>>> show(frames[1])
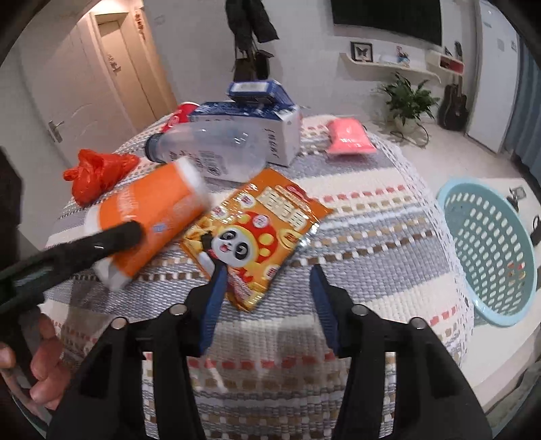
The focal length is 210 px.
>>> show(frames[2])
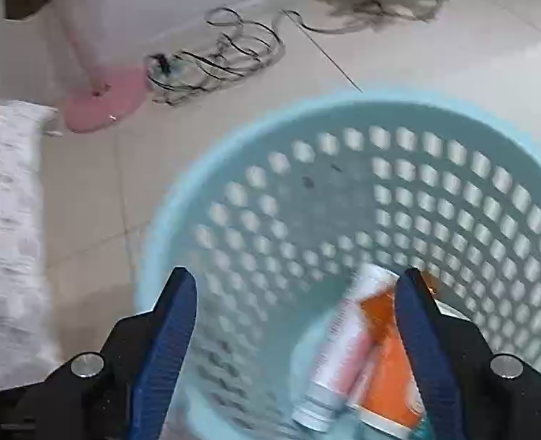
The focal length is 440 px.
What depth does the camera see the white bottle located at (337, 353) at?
373 millimeters
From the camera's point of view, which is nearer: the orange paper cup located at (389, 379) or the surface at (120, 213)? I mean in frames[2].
the orange paper cup located at (389, 379)
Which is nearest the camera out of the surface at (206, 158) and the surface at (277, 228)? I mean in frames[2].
the surface at (206, 158)
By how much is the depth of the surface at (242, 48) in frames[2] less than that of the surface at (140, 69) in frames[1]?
381 millimeters
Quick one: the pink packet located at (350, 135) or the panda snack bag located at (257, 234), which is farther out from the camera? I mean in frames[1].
the pink packet
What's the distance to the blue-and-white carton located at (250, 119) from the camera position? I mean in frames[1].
194 millimeters
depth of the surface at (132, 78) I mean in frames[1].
1880 millimeters
